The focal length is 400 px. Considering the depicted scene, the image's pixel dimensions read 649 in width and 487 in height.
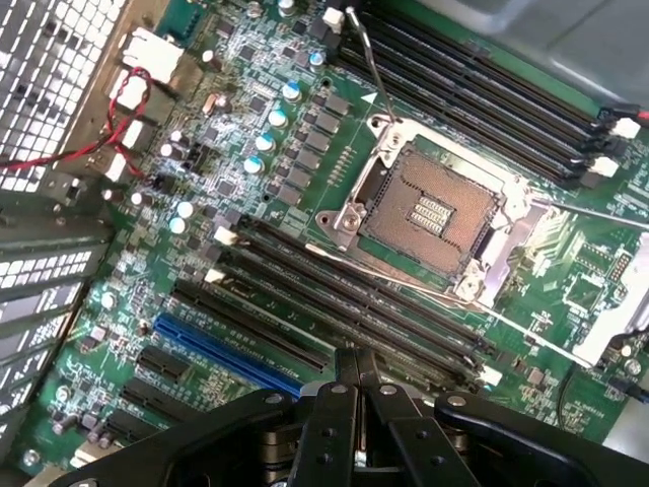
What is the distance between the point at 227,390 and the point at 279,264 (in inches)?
3.01

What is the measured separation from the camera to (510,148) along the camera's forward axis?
20.1 cm

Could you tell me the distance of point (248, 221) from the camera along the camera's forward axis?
195 mm

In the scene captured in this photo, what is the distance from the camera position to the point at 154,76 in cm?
17.7

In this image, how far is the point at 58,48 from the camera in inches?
5.80

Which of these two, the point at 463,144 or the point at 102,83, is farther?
the point at 463,144

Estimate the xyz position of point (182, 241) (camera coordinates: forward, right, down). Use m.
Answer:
(0.212, -0.075, -0.003)

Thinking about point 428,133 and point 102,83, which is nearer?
point 102,83

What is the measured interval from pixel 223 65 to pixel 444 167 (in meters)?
0.126

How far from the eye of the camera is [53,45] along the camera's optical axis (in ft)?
0.474

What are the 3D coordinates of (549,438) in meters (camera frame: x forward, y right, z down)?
(0.085, 0.049, 0.041)

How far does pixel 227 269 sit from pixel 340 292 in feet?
0.194

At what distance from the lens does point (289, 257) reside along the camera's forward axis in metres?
0.208

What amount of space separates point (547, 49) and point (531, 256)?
0.101 metres

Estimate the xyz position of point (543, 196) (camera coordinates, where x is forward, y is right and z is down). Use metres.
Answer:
(0.205, 0.113, -0.027)

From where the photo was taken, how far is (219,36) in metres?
0.204

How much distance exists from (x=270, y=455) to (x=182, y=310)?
13.3 cm

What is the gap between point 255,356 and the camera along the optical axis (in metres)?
0.216

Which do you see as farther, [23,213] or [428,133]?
[428,133]

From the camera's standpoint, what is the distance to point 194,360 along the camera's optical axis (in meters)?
0.217

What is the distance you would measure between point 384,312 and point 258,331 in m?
0.066
